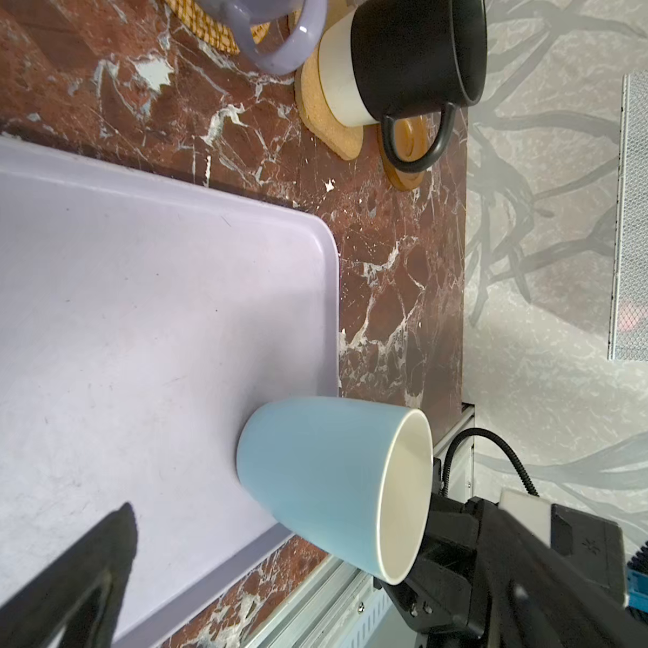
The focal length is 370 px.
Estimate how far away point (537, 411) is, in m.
0.651
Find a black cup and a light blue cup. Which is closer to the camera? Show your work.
Black cup: at (415, 41), depth ≈ 23.0 cm
Light blue cup: at (332, 457), depth ≈ 18.8 cm
Comparison: 18.8 < 23.0
Answer: light blue cup
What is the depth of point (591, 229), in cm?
58.2
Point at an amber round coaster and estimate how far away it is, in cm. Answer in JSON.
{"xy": [214, 32], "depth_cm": 20.9}
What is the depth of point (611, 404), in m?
0.585
